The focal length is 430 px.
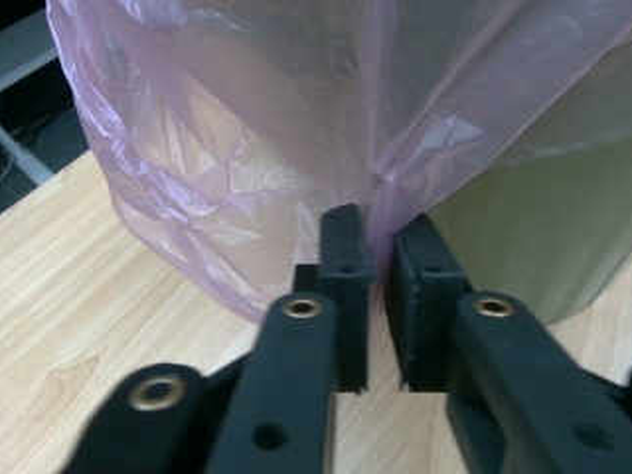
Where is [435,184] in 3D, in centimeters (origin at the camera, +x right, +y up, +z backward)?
(2.6, 1.1, -9.3)

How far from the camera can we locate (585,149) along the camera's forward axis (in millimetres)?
96

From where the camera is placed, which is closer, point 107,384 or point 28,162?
point 107,384

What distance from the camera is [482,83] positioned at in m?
0.083

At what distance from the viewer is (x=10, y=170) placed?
163.4 centimetres

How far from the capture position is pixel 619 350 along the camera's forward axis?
17.2cm

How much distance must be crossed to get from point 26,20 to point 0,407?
5.849ft

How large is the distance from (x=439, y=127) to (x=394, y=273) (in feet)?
0.104

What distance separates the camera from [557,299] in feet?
0.540

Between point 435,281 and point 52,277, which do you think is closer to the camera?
point 435,281

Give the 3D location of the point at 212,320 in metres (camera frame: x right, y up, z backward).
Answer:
(-0.055, -0.044, -0.230)

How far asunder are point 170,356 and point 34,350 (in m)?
0.086

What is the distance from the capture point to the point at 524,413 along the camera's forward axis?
0.050 m

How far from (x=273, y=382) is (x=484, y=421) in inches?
1.46

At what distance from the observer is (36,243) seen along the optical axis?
30.6cm

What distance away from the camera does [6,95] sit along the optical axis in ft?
5.674

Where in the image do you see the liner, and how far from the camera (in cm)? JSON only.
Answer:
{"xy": [384, 212], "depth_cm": 9.4}
